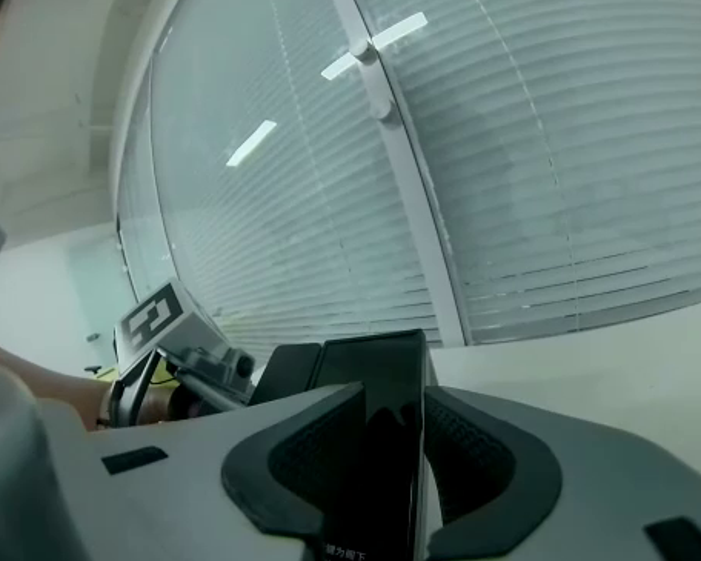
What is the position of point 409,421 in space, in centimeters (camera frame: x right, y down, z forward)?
(2.7, 6.9, 10.1)

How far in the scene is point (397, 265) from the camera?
0.36 metres

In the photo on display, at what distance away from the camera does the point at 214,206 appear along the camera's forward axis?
60.8 cm

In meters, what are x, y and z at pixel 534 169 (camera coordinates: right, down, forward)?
(0.211, -0.130, 0.202)

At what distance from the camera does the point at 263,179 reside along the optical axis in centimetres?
46.5

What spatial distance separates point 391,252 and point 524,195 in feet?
0.68

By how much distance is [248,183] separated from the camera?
1.630 ft

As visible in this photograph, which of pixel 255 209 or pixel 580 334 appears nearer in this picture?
pixel 580 334

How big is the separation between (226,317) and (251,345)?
0.14 meters

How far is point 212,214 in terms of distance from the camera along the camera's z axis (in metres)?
0.62

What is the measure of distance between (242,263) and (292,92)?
0.42 m

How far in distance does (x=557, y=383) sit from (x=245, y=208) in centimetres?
65.1

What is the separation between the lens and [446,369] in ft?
0.92

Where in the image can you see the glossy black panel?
[375, 446]

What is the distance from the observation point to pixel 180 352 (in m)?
0.14

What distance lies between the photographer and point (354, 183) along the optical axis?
1.155 ft

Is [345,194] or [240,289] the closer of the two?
[345,194]
